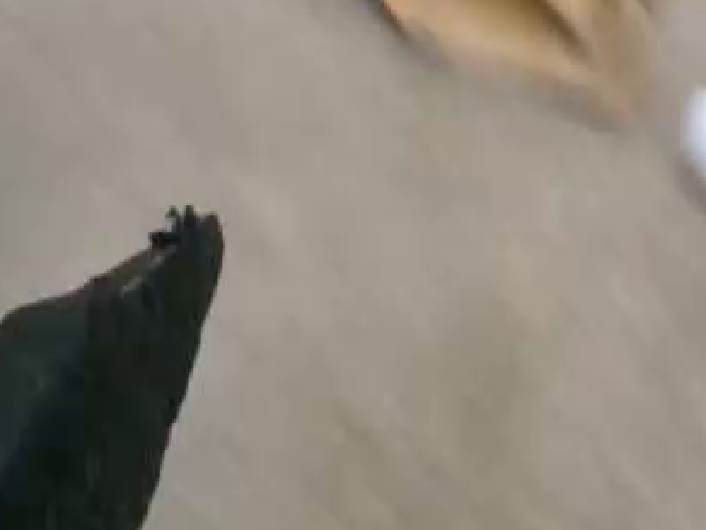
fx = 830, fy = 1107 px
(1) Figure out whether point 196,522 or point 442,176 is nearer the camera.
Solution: Point 196,522.
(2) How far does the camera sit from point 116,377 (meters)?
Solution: 0.102 meters.
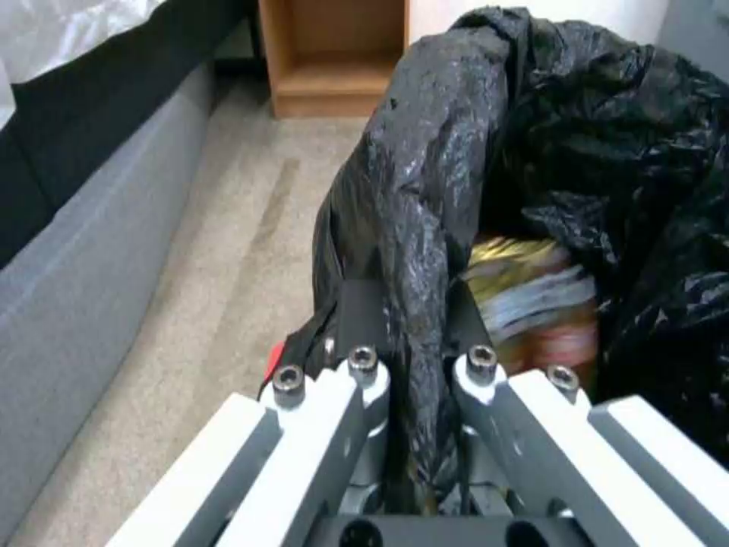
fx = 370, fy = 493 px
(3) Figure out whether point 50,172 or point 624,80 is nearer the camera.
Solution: Point 624,80.
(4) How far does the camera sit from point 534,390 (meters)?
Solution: 0.078 meters.
